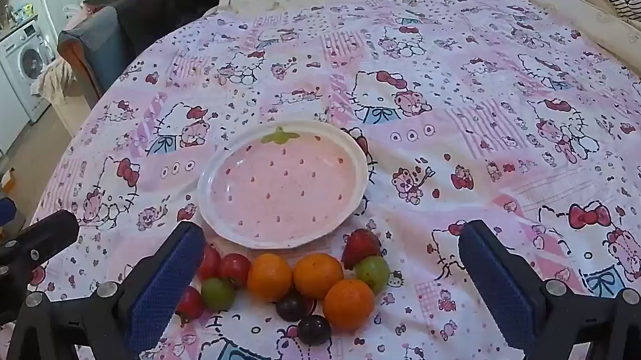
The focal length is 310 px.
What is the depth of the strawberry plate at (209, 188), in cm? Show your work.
True size ≈ 19.6 cm
Edge pixels: (197, 197), (368, 173)
Size in the image = √((368 - 197)² + (197 - 173)²) = 173 px
Distance = focal length · true size / size in the image = 310 · 19.6 / 173 = 35.1 cm
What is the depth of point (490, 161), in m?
0.32
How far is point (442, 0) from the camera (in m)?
0.79
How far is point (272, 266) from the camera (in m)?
0.25
